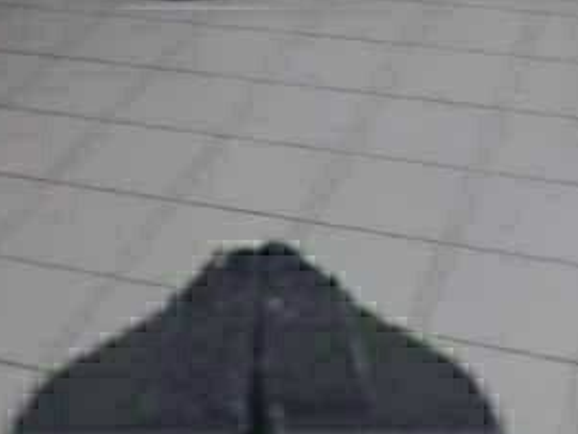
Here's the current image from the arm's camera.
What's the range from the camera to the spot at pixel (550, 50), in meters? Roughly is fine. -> Roughly 2.8 m
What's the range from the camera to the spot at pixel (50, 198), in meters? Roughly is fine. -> Roughly 2.4 m
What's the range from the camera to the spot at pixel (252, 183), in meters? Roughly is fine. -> Roughly 2.4 m
